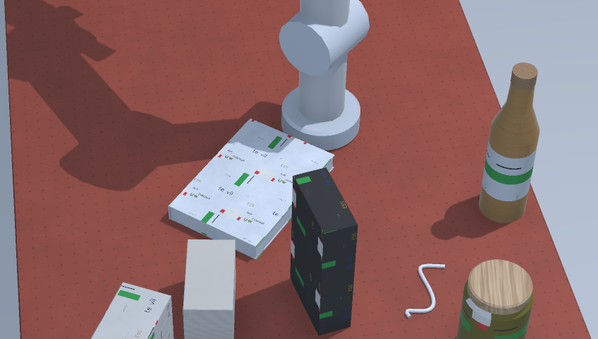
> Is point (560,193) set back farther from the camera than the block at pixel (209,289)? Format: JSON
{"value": true}
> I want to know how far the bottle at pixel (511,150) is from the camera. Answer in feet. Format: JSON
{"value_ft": 6.0}
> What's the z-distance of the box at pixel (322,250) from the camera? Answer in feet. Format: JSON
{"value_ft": 5.5}
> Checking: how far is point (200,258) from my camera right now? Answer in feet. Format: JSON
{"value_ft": 5.8}
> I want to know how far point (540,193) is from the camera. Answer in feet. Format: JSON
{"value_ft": 9.6}
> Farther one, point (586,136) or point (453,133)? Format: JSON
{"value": "point (586,136)"}
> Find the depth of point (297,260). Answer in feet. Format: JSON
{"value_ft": 5.8}
